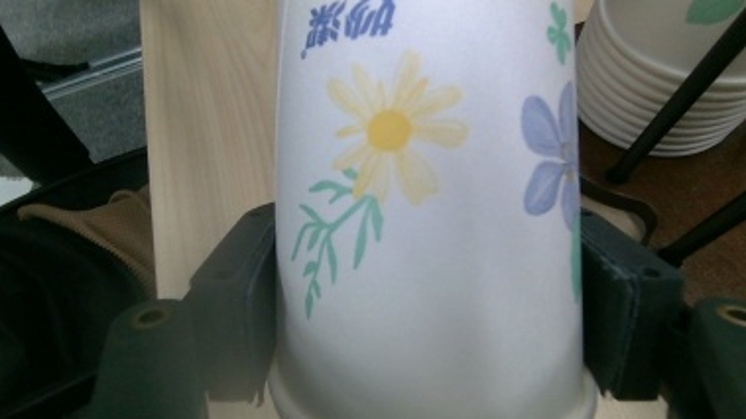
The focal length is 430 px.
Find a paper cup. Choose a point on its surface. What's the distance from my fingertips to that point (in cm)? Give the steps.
Where the fingertips would meet: pixel (412, 236), depth: about 11.2 cm
Paper cup: pixel (430, 353), depth: about 5.1 cm
Forward = object depth - fingertip depth = 5.1 - 11.2 = -6.1 cm
Right of the fingertips: about -0.3 cm
Down from the fingertips: about 1.0 cm
Total distance = sqrt(forward^2 + right^2 + down^2) = sqrt((-6.1)^2 + (-0.3)^2 + 1.0^2) = 6.2 cm
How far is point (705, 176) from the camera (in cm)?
17.2
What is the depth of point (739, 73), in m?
0.135
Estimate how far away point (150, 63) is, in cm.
25.3
